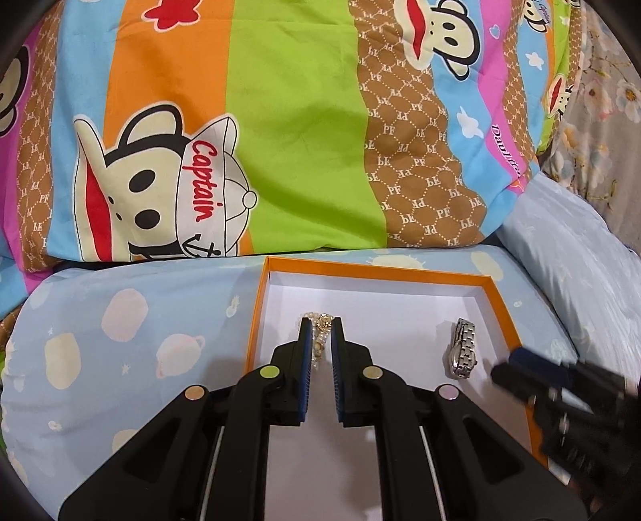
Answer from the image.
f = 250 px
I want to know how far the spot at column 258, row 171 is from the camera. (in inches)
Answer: I'd say 8.8 in.
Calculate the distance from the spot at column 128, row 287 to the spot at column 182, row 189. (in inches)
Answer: About 4.0 in, straight-line.
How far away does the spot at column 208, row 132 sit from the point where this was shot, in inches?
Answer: Approximately 7.7 in.
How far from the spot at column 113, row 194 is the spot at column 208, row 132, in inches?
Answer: roughly 4.3 in
